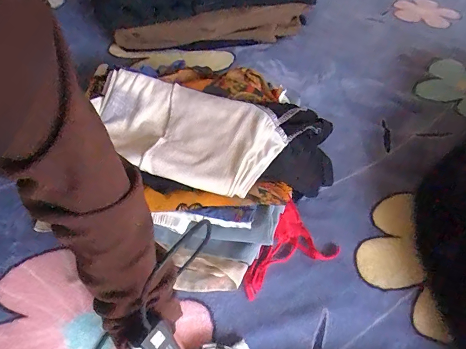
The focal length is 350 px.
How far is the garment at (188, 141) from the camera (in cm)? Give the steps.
Endpoints: (91, 99), (282, 150)
Physical span ≈ 23.9 cm
Span in the image = √((282 − 91)² + (150 − 99)²) = 198 px
Distance = focal length × physical span / span in the image = 350 × 23.9 / 198 = 42.2 cm
